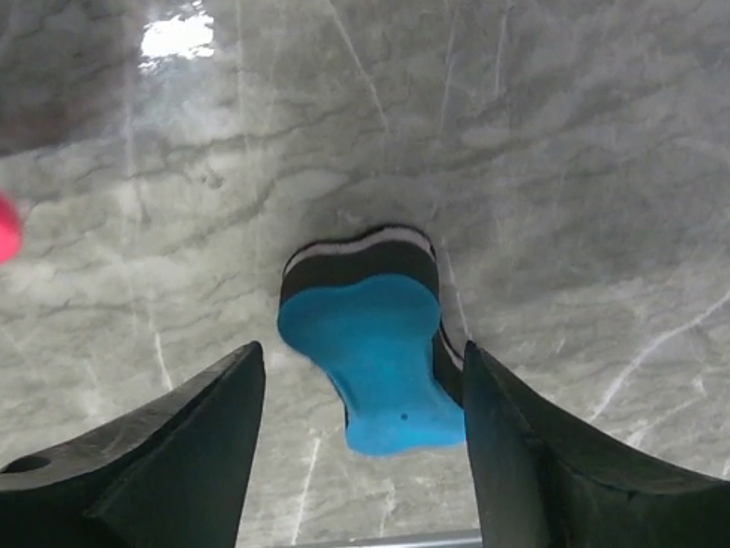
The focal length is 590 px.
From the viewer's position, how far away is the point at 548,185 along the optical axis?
0.13m

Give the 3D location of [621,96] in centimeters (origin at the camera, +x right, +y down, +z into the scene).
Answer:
(5.2, -3.6, 11.8)

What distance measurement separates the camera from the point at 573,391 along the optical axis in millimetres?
186

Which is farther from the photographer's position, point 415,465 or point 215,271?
point 415,465

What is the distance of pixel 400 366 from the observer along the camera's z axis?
0.14 metres

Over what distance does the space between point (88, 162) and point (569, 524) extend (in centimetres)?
11.8

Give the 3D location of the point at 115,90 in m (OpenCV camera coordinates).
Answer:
(-0.050, -0.037, 0.119)

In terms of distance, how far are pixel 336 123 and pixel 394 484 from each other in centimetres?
15.6

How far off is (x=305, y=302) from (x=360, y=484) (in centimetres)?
12.7

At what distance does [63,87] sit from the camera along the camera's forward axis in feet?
0.39

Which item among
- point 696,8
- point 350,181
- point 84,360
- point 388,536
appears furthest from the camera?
point 388,536

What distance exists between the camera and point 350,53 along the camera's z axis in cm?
11.3

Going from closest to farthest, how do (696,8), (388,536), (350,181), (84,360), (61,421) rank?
(696,8) < (350,181) < (84,360) < (61,421) < (388,536)

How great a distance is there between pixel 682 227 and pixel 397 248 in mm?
71

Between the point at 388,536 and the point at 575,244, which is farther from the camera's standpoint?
the point at 388,536

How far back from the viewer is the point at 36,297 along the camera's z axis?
159 mm

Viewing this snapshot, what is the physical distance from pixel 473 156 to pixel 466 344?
0.184 ft

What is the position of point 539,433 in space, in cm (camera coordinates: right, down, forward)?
(2.7, 2.4, 8.8)

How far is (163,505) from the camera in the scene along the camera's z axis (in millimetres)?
86

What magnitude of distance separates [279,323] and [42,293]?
0.07 metres

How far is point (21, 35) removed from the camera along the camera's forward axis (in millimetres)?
111

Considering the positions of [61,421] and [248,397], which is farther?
[61,421]

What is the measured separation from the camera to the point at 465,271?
0.15 meters
